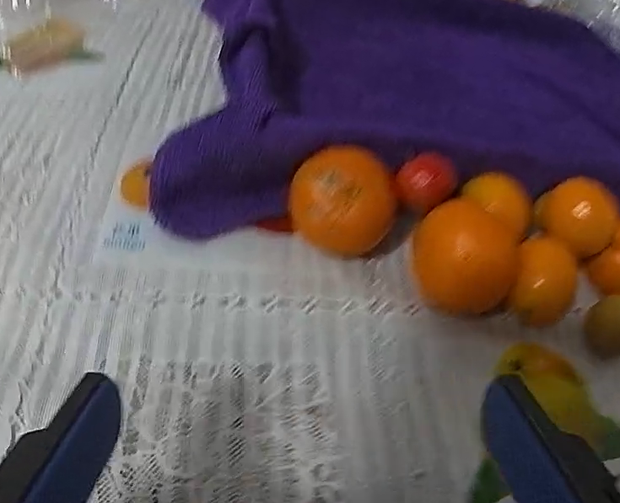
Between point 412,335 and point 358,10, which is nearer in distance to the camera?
point 412,335

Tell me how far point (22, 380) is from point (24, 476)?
0.312ft

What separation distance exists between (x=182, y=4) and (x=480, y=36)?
22.5 cm

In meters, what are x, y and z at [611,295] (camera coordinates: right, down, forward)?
(0.125, 0.019, 0.187)

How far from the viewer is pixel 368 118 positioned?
0.853 ft

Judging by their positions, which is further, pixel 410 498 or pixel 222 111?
pixel 222 111

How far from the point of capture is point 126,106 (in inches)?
9.90

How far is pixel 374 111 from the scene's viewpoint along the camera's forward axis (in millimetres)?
266

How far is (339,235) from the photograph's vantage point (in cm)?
18.8

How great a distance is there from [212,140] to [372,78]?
0.136 meters

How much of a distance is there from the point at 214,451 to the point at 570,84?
33.3cm

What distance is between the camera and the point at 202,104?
25.9 cm

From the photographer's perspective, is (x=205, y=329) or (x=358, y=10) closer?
(x=205, y=329)

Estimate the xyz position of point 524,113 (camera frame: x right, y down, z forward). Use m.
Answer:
(0.131, -0.084, 0.290)

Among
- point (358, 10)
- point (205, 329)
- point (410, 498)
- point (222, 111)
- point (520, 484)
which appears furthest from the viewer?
point (358, 10)

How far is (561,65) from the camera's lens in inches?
13.63

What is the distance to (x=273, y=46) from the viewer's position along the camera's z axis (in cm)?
25.1

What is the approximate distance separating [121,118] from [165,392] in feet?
0.495

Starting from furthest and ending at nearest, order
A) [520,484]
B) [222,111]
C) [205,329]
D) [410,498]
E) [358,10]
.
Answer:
[358,10] > [222,111] > [205,329] > [410,498] > [520,484]

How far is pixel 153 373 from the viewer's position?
0.160m

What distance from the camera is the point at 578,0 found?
35.5 centimetres

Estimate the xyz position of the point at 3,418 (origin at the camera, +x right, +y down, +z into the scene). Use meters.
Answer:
(-0.099, 0.055, 0.140)

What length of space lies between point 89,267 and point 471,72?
0.858ft
